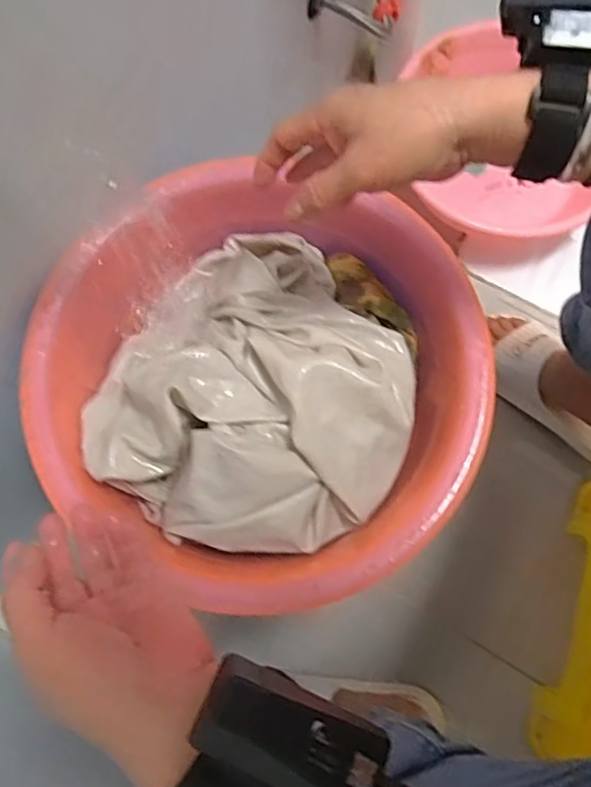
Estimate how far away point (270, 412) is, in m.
0.45
